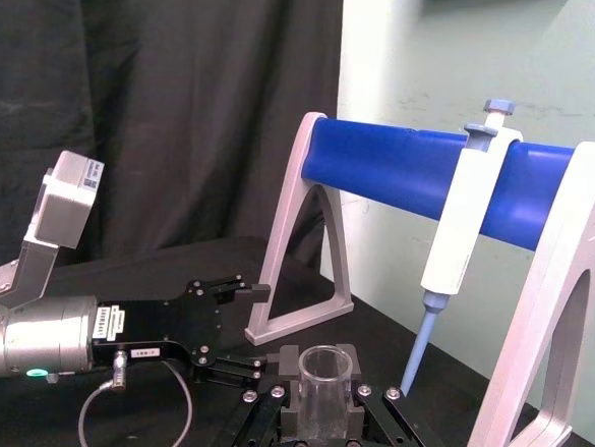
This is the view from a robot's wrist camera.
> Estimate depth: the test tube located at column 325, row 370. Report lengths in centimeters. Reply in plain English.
Along the camera's viewing axis, the test tube located at column 325, row 370 is 14.5 centimetres out.
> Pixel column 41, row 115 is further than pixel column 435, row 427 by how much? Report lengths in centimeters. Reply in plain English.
The additional distance from the camera to pixel column 41, row 115, beyond pixel column 435, row 427, is 21.8 centimetres.
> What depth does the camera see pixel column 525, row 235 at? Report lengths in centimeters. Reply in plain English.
The estimated depth of pixel column 525, row 235 from the camera is 27.3 centimetres.
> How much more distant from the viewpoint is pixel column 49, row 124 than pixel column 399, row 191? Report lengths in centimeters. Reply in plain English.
Pixel column 49, row 124 sits deeper in the scene than pixel column 399, row 191, by 27.3 centimetres.
